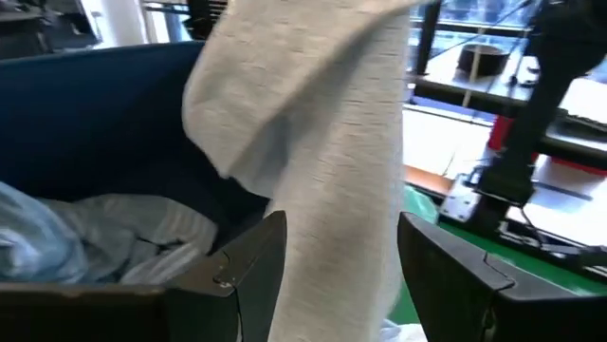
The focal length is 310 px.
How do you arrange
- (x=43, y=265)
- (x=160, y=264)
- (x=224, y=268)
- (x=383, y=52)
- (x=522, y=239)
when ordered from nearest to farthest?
(x=224, y=268), (x=383, y=52), (x=43, y=265), (x=160, y=264), (x=522, y=239)

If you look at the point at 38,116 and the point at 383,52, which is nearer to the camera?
the point at 383,52

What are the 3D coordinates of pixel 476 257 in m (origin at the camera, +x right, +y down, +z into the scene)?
(0.040, 0.019, 0.071)

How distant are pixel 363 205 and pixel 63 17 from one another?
11.330 ft

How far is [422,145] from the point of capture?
0.881 m

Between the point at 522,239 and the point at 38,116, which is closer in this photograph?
the point at 38,116

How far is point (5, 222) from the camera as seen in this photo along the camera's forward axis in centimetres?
25.1

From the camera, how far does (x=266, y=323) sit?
0.264 feet

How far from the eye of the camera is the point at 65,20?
8.498 feet

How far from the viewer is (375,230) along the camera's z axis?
139 millimetres

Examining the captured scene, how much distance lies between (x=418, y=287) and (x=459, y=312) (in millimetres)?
20

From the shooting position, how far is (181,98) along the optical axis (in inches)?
19.58

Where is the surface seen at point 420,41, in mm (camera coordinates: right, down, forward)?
(363, -420, 966)

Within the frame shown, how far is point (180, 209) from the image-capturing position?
524mm

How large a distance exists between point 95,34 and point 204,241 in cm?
331.4

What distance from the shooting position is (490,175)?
52.9 cm

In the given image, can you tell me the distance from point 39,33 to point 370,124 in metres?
3.309
